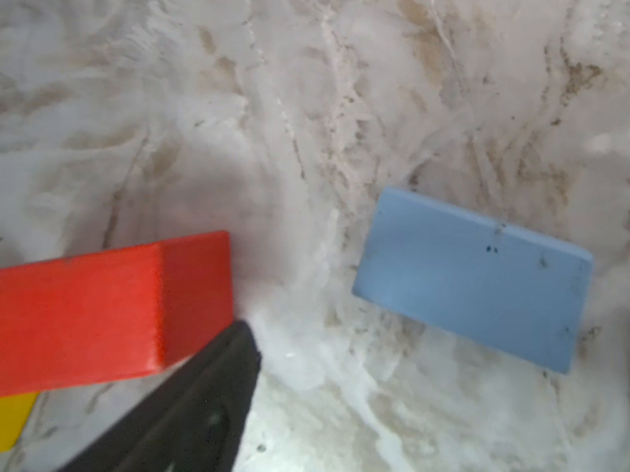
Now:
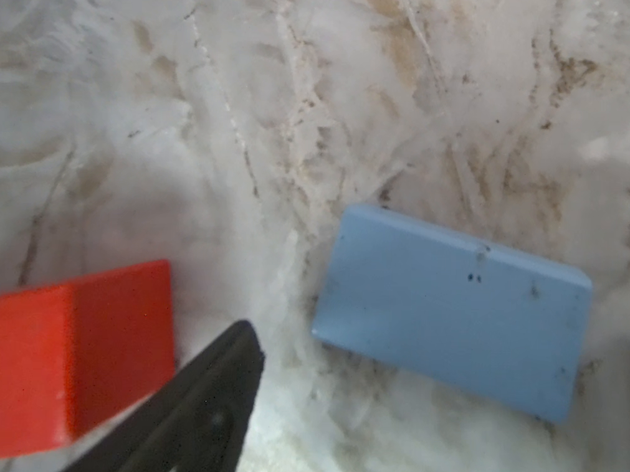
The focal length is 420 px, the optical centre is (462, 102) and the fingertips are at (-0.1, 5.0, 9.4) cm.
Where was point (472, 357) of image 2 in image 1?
[489, 316]
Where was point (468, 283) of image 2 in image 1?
[486, 253]
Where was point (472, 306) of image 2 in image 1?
[489, 274]
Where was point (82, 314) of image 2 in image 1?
[167, 269]
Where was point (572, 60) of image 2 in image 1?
[580, 65]
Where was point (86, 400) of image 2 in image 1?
[170, 338]
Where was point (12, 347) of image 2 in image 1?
[112, 292]
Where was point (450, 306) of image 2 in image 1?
[470, 273]
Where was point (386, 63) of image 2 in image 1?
[416, 66]
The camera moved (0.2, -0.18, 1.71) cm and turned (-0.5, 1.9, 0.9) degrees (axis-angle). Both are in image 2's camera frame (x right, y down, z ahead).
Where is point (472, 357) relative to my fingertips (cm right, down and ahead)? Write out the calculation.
In image 1: (489, 316)
Lens distortion: small
With the camera's turn undone = (489, 316) rotated by (0.5, -1.9, -0.9) degrees = (478, 311)
Disparity in y = 311 - 357 = -46 px
Pixels from centre = 311 - 102 = 209 px
Depth = (focal length * move down - pixels from centre * move ahead) / disparity = (420 * (-0.18) - 209 * 1.71) / (-46) = (-75.6 - 357.39) / (-46) = -432.99 / (-46) = 9.4 cm
Right of the camera ~ 0.2 cm
Down from the camera ~ 5.4 cm
Offset = (right, down, depth) - fingertips = (0.2, 5.4, 9.4) - (-0.1, 5.0, 9.4) = (0.3, 0.4, 0.0) cm
Between the fingers? yes
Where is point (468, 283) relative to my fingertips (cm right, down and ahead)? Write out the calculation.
In image 1: (486, 253)
Lens distortion: small
With the camera's turn undone = (486, 253) rotated by (0.5, -1.9, -0.9) degrees = (474, 248)
Disparity in y = 248 - 283 = -35 px
Pixels from centre = 248 - 102 = 146 px
Depth = (focal length * move down - pixels from centre * move ahead) / disparity = (420 * (-0.18) - 146 * 1.71) / (-35) = (-75.6 - 249.66) / (-35) = -325.26 / (-35) = 9.3 cm
Right of the camera ~ 0.2 cm
Down from the camera ~ 3.8 cm
Offset = (right, down, depth) - fingertips = (0.2, 3.8, 9.3) - (-0.1, 5.0, 9.4) = (0.3, -1.2, -0.1) cm
Between the fingers? maybe
